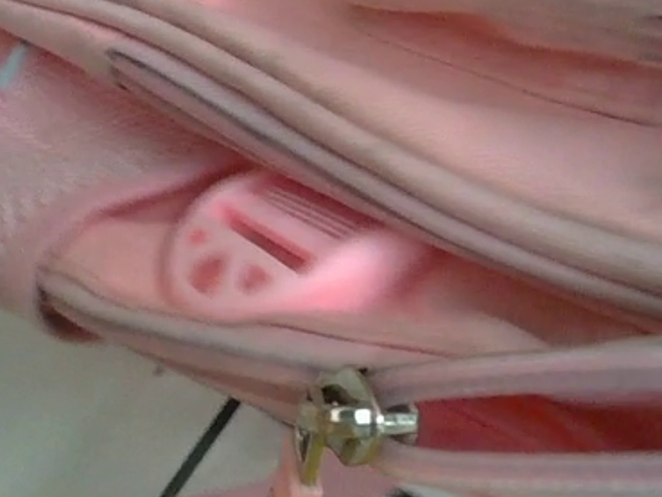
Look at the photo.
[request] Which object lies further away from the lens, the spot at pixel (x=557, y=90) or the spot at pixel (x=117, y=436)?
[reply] The spot at pixel (x=117, y=436).
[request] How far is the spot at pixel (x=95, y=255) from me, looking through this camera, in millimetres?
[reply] About 115 mm.
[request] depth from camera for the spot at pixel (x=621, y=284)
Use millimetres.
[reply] About 92 mm.
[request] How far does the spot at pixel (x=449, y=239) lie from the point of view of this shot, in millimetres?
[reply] About 100 mm.
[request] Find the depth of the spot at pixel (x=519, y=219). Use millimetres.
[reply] About 96 mm.
